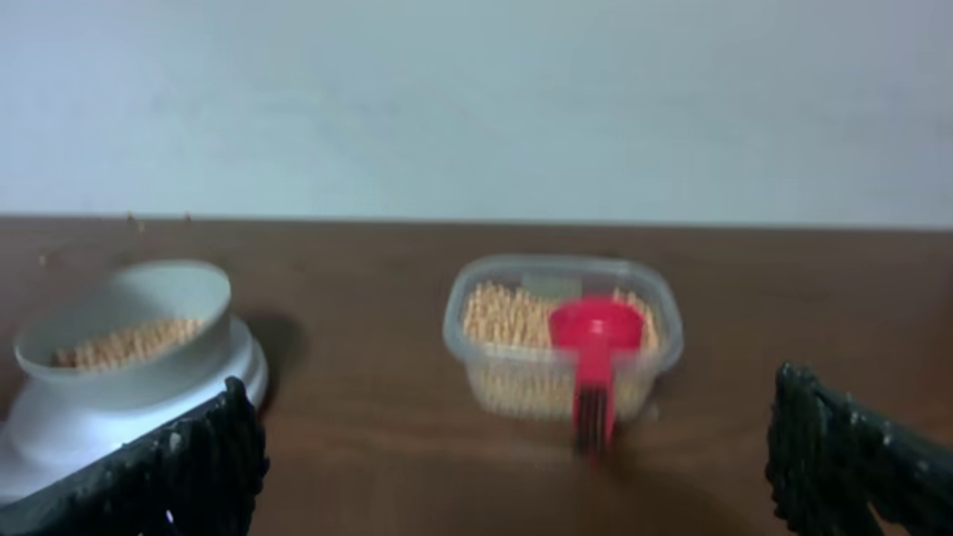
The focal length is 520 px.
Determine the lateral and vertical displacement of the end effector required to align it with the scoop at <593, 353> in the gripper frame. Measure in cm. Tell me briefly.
Move 5.4cm to the right and 12.0cm down.
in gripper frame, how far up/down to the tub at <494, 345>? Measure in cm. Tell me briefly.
You'd move 11.8cm down.
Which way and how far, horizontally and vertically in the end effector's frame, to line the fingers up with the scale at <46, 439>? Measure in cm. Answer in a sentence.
It's 27.4cm to the left and 16.1cm down in the gripper's frame.
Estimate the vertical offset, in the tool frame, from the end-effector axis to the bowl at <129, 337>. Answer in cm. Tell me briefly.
Shift 14.0cm down.
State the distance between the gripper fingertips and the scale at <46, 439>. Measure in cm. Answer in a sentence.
The scale at <46, 439> is located 35.4cm from the end effector's fingertips.
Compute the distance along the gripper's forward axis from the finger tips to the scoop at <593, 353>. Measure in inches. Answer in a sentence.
Along the tool axis, the scoop at <593, 353> sits beyond the tool tip by 7.4in.
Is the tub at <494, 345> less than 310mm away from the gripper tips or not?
Yes
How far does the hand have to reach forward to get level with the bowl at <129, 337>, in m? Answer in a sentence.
For the fingertips to be even with the bowl at <129, 337>, the arm must advance 0.232m.
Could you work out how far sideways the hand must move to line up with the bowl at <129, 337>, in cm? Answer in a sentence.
Seen from the wrist camera, the bowl at <129, 337> is offset from the fingertips by 26.9cm to the left.
